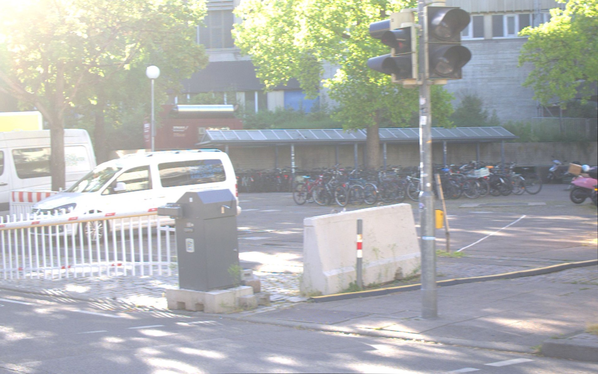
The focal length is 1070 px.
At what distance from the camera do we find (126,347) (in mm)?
10023

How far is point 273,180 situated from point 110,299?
34.4 metres

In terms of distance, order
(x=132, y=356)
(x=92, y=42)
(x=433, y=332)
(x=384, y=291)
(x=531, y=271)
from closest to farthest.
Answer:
(x=132, y=356)
(x=433, y=332)
(x=384, y=291)
(x=531, y=271)
(x=92, y=42)

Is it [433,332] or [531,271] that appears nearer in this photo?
[433,332]

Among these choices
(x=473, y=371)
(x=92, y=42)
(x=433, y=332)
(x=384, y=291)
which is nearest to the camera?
(x=473, y=371)

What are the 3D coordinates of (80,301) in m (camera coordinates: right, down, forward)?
(-2.95, 1.60, 14.55)

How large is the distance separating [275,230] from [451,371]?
613 inches

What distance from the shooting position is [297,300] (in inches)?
528

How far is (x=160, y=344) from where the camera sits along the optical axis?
1011 centimetres

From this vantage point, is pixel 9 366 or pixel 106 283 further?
pixel 106 283

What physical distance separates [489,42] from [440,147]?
41.9 feet

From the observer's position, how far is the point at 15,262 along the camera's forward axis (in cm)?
2020

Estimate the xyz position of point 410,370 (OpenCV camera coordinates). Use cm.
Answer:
(91, 150, 861)

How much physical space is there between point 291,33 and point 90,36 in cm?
1171

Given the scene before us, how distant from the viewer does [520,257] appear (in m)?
16.3

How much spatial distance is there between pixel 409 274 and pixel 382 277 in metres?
0.59

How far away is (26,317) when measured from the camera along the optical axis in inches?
490

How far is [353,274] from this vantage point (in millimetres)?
13504

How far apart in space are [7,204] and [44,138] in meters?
2.09

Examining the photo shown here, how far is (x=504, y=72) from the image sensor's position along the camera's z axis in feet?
205

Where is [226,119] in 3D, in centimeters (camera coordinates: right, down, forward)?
(-337, -301, 5088)

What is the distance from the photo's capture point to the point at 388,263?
46.0 ft

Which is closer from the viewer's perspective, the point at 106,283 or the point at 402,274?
the point at 402,274
